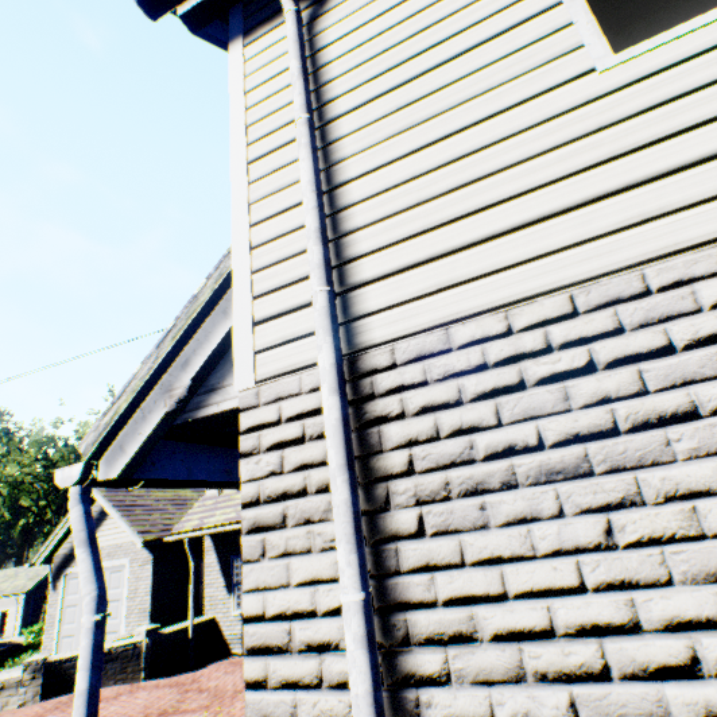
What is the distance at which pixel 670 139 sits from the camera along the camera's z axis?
5.42 feet

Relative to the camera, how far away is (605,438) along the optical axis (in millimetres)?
1488

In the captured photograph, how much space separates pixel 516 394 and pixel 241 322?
151 cm

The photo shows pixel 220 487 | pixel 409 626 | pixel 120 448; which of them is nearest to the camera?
pixel 409 626

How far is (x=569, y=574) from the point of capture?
56.5 inches

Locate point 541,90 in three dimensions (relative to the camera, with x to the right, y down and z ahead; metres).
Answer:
(0.88, -1.28, 1.98)

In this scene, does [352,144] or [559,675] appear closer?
[559,675]

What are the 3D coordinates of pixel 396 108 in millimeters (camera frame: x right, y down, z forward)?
(218, -1407, 2364)

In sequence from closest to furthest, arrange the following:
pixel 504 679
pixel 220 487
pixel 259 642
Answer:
pixel 504 679 → pixel 259 642 → pixel 220 487

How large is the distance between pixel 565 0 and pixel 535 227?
127cm

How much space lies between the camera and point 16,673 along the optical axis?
1061 centimetres

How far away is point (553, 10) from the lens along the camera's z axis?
2072 millimetres

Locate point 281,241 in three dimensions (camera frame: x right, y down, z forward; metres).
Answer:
(-0.44, -0.67, 2.48)

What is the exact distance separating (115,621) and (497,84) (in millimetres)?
18945

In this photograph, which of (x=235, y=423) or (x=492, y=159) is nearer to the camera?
(x=492, y=159)

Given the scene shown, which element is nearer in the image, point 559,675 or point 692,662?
point 692,662

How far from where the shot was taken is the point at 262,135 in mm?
2835

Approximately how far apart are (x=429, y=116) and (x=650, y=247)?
1.32 meters

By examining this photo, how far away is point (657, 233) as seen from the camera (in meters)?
1.58

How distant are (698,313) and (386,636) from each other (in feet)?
5.37

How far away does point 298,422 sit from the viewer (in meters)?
2.09

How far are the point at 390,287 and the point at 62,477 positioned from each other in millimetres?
2339

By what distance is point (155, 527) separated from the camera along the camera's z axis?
15920 mm
